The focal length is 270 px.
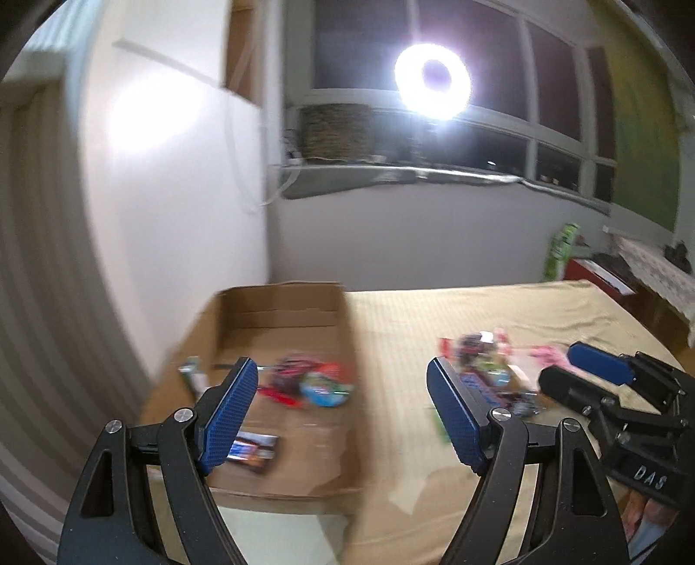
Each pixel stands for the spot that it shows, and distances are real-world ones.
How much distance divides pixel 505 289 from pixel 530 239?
60.1 centimetres

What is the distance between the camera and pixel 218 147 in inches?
15.28

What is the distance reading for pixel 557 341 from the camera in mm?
296

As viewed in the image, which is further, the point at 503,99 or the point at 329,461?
the point at 503,99

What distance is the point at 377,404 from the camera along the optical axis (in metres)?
0.241

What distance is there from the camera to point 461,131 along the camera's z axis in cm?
128.2

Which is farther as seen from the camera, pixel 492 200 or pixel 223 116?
pixel 492 200

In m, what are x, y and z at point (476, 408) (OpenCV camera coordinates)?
(0.044, 0.039, 0.074)

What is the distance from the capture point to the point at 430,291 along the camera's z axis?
434 mm

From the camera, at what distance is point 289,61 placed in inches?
41.32

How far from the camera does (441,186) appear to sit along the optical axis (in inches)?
29.25

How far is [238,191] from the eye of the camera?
1.695 feet

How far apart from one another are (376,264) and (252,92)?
66.4 cm

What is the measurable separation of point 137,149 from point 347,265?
71.4 centimetres

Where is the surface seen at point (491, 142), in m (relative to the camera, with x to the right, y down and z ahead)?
(0.939, -0.922, 1.308)

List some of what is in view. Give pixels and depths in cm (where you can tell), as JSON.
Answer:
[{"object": "ring light", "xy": [431, 80]}, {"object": "cardboard box", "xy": [282, 304], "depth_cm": 34.3}, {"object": "dark packet", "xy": [256, 448], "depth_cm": 17.2}]

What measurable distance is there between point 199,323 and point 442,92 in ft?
3.060

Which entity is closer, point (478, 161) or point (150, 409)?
point (150, 409)
